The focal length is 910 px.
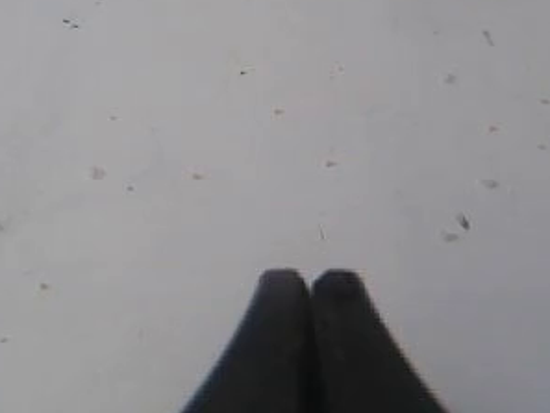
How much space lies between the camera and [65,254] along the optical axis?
265 millimetres

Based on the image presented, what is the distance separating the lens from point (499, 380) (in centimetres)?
24.6

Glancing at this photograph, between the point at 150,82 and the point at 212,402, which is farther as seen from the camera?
the point at 150,82

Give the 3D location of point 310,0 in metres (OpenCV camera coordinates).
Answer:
(0.013, -0.074, 0.323)

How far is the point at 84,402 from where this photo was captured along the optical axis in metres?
0.242

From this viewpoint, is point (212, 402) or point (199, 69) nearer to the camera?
point (212, 402)

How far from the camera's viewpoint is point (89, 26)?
31.5cm

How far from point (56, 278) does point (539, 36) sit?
181 millimetres

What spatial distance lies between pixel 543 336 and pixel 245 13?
14.8 cm

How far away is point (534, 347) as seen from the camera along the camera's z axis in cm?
25.1

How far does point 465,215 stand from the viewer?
0.897 feet

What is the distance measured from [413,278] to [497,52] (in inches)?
3.74

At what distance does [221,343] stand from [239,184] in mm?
51

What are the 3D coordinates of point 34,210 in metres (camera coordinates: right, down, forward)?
(-0.071, 0.001, 0.273)

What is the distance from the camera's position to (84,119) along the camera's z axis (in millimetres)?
292

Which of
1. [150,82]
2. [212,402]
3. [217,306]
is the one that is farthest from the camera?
[150,82]

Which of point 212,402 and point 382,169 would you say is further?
point 382,169

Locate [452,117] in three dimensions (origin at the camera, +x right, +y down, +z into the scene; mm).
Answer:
(58, -29, 294)

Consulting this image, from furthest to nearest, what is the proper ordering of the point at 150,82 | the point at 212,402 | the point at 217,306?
the point at 150,82, the point at 217,306, the point at 212,402

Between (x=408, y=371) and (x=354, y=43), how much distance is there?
0.231 meters

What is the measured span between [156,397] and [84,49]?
0.126 metres

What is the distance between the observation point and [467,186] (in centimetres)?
27.9

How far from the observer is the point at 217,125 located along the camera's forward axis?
11.47 inches
